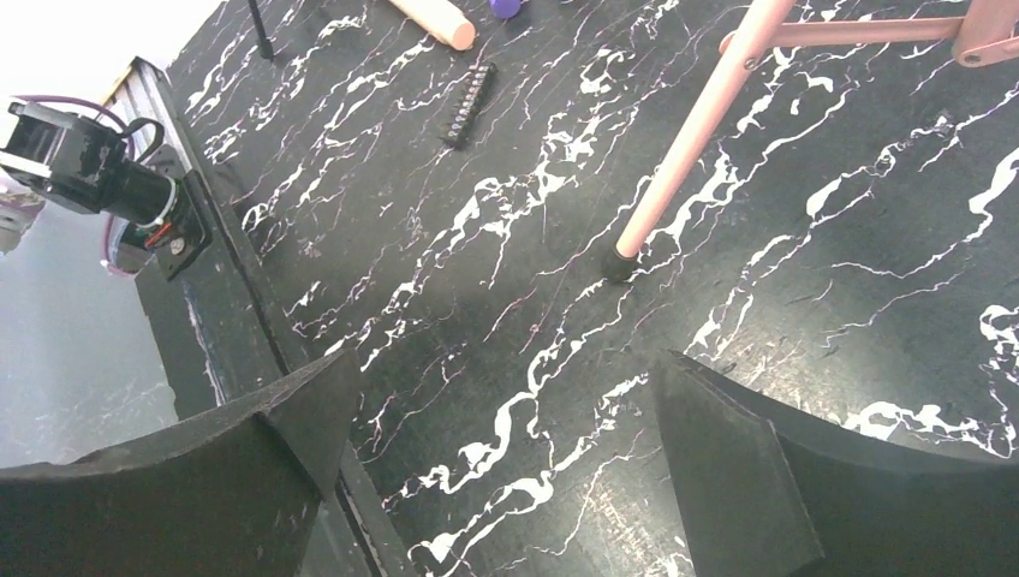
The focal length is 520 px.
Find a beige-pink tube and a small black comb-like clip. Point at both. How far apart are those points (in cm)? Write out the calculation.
Beige-pink tube: pixel (451, 29), depth ≈ 44.0 cm
Small black comb-like clip: pixel (476, 89), depth ≈ 43.2 cm
Gap in the image plane ≈ 5.9 cm
Depth gap = 44.0 − 43.2 = 0.8 cm
Distance = √(gap in the image plane² + depth gap²) = √(5.9² + 0.8²) = 6.0 cm
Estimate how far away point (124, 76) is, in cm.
76.0
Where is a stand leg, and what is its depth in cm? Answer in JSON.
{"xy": [755, 29], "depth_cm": 19.1}
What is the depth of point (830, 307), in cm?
27.9
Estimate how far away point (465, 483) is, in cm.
34.1
